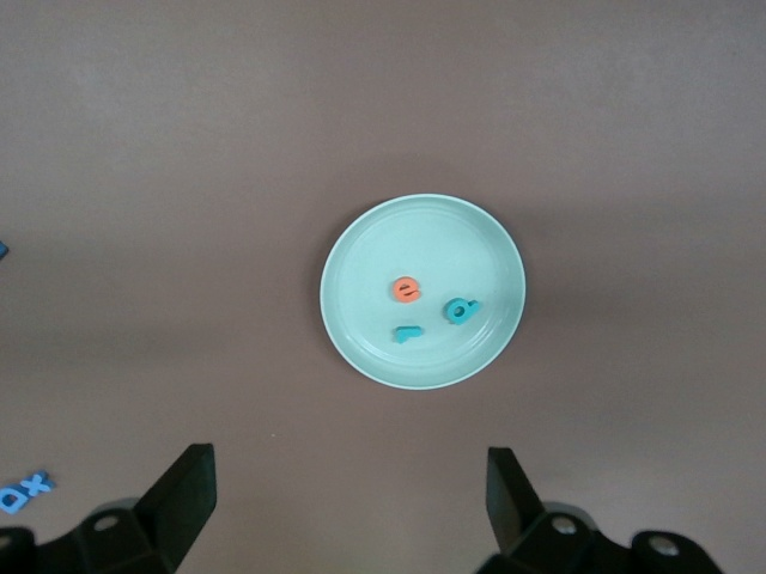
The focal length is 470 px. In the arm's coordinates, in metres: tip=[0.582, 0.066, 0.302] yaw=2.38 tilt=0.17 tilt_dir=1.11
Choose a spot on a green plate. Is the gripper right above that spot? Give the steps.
Green plate: at (359, 269)
Spot straight below the gripper: (355, 266)
Offset right in the image ≈ 0.004 m
Offset up in the image ≈ -0.004 m
Image right, in the arm's axes = (cos(yaw), sin(yaw)) = (cos(2.38), sin(2.38)) = (-0.724, 0.690)
Image up, in the arm's axes = (-sin(yaw), cos(yaw)) = (-0.690, -0.724)
Move = offset right · image right + offset up · image up = 0.004 · (-0.724, 0.690) + (-0.004) · (-0.690, -0.724) = (0.000, 0.006) m
New position = tip + move = (0.582, 0.066) + (0.000, 0.006) = (0.582, 0.072) m
Distance to move = √(0.000² + 0.006²) = 0.006 m
Lined up (within 0.02 m)? 0.006 < 0.02, so yes
